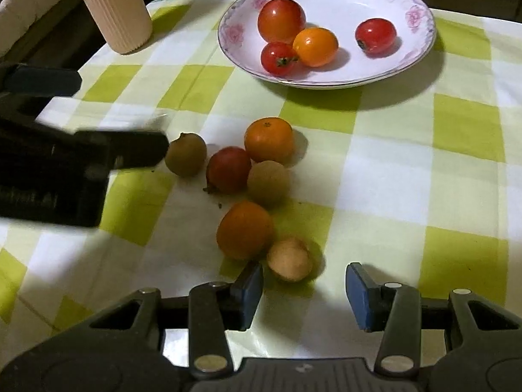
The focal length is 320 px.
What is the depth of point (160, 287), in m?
0.178
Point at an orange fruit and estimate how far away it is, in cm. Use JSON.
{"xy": [244, 229], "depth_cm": 16.7}
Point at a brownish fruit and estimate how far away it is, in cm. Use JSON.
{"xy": [187, 154], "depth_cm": 20.0}
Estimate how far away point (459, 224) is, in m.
0.179
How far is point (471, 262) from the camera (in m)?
0.168
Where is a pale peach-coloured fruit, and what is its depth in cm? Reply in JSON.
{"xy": [289, 259], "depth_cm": 16.3}
